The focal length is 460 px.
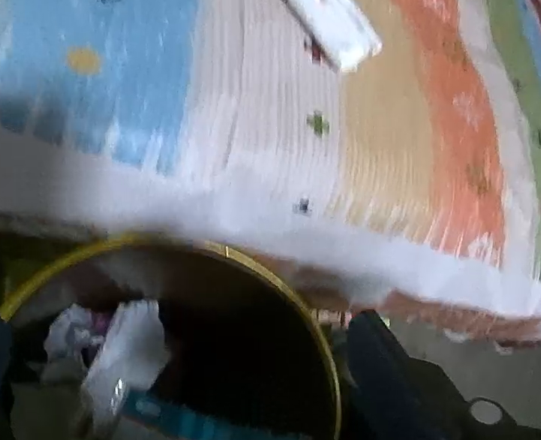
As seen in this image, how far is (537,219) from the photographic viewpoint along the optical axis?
431mm

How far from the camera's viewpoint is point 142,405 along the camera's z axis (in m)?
0.374

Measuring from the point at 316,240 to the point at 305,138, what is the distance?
6.6cm

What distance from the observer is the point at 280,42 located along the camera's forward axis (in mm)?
286

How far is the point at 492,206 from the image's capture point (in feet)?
1.261

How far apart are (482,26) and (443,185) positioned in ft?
0.960

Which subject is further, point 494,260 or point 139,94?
point 494,260

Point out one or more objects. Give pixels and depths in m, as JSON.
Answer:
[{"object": "smaller white box", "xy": [338, 25], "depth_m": 0.308}, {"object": "round gold-rimmed bin", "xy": [232, 349], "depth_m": 0.396}]

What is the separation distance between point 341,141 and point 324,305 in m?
0.160

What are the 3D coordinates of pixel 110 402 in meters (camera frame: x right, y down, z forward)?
(-0.140, 0.171, 0.384)

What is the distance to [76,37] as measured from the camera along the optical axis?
0.713ft

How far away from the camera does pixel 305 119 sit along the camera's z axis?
279mm

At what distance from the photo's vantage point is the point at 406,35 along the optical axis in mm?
382

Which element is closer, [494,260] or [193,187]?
[193,187]

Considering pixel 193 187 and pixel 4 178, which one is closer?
pixel 4 178

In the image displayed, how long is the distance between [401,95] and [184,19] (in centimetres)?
17.8

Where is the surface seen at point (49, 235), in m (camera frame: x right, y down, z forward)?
(-0.129, 0.010, 0.249)

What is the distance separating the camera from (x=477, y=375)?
1125 mm
